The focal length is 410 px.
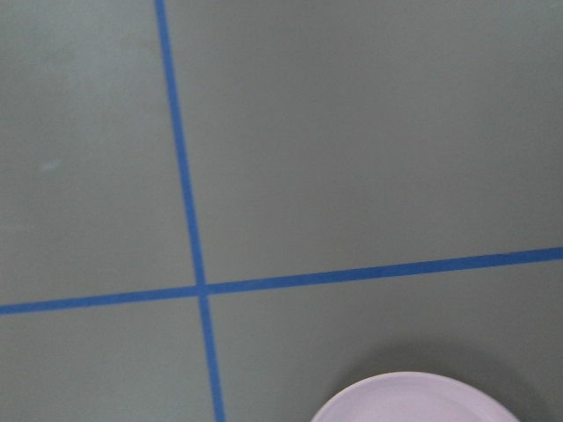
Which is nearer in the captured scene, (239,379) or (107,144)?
(239,379)

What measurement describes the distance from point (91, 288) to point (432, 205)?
1.116 ft

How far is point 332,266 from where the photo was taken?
37.1cm

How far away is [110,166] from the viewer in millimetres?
412

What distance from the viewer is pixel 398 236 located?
14.22 inches

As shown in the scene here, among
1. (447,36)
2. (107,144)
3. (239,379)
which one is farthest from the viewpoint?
(107,144)

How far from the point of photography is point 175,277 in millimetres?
399

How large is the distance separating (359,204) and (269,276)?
0.349 feet

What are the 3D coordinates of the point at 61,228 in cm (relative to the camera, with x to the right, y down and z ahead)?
(-22.8, 1.6, 42.2)

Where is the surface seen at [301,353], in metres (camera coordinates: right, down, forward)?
(0.018, 0.130, 0.375)

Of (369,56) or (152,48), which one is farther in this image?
(152,48)

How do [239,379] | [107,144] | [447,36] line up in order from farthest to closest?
[107,144], [239,379], [447,36]

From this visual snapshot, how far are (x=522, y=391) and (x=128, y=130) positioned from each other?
431 millimetres

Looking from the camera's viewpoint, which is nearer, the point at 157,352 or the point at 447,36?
the point at 447,36

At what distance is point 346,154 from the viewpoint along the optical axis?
37.0cm

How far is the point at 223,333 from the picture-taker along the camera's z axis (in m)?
0.390

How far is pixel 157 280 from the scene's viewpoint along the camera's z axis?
1.320 feet

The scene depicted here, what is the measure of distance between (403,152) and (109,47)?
30.9cm

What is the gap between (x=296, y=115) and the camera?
0.378 meters

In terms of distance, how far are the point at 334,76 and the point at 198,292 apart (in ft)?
0.789

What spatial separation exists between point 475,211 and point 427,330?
0.363ft

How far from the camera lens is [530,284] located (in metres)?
0.341

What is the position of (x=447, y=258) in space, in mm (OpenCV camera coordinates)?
(143, 39, 354)
